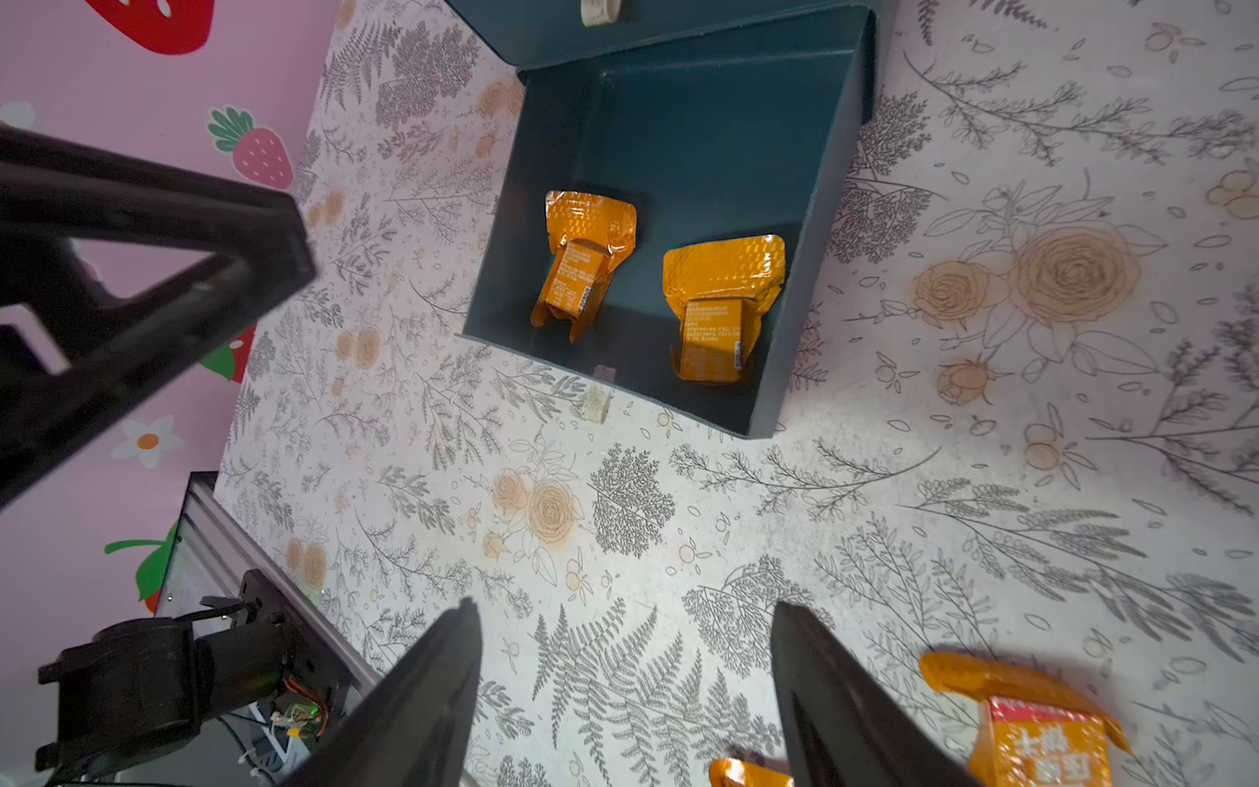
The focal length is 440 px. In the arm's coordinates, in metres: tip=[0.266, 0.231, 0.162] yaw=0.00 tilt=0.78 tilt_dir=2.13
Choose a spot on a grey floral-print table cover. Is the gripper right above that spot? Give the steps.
Grey floral-print table cover: pixel (999, 493)
Where the gripper would land: (763, 541)
Error right in the image ≈ 0.100 m
Error up in the image ≈ 0.025 m
Image right, in the arm's axes = (cos(yaw), sin(yaw)) = (cos(0.00), sin(0.00)) = (1.000, 0.000)
Image up, in the arm's axes = (-sin(yaw), cos(yaw)) = (0.000, 1.000)
Move = error right × image right + error up × image up = 0.100 × (1.000, 0.000) + 0.025 × (0.000, 1.000) = (0.100, 0.025) m
Target = tip + move = (0.266, 0.231) + (0.100, 0.025) = (0.366, 0.256) m
Length of the move = √(0.100² + 0.025²) = 0.103 m
Lined up (within 0.02 m)? 0.103 ≥ 0.02, so no
